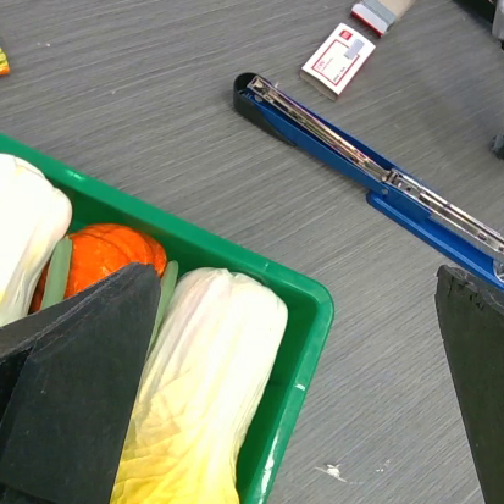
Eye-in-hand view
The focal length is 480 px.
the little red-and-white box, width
0.039 m.

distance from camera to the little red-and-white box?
0.414 m.

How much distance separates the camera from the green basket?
0.276 m.

